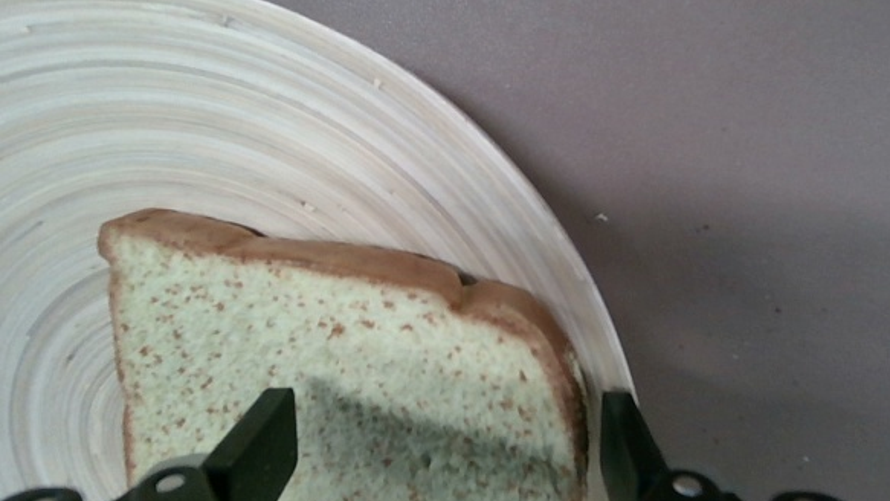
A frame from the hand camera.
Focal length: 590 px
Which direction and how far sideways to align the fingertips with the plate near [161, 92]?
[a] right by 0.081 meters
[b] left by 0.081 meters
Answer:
b
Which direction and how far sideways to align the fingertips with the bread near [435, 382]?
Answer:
left by 0.004 meters
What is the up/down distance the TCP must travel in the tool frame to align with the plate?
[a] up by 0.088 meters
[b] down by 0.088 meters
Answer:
a
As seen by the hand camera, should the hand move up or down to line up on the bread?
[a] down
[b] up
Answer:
b
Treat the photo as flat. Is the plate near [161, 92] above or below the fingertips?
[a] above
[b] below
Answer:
a
